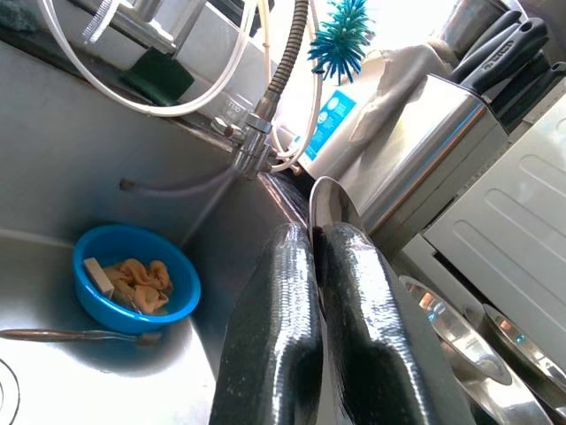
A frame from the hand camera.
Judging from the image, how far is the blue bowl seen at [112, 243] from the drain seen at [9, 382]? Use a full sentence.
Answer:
The segment joining the blue bowl seen at [112, 243] and the drain seen at [9, 382] has a length of 194mm.
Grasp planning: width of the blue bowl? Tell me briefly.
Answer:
The blue bowl is roughly 159mm across.
